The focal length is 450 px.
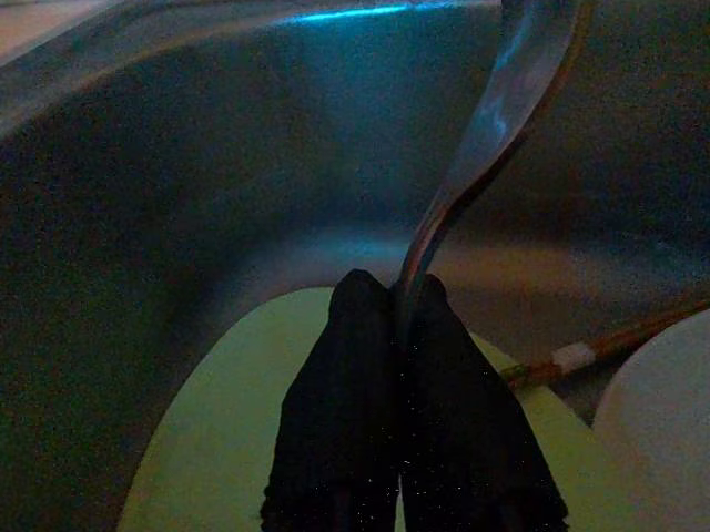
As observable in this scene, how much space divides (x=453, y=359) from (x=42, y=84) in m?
0.225

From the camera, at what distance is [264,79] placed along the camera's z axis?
0.814 ft

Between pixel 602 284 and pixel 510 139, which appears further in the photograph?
pixel 602 284

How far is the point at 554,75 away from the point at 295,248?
0.247m

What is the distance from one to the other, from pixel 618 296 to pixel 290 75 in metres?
0.233

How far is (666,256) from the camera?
0.267 metres

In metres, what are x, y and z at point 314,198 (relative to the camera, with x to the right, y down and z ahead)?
(-0.027, -0.040, 0.297)

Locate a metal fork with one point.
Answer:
(489, 121)

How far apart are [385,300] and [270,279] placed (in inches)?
9.00

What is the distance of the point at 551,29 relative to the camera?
2.76 inches

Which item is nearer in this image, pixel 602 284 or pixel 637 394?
pixel 637 394

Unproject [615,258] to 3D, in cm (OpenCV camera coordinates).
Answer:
(16.3, 0.0, 27.5)

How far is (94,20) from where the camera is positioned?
25.1cm

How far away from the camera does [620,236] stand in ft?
0.902

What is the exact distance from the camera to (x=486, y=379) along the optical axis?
0.215ft

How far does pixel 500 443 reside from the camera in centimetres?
5.8

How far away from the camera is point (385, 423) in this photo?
61 mm

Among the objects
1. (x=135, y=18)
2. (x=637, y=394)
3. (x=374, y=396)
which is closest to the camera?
(x=374, y=396)
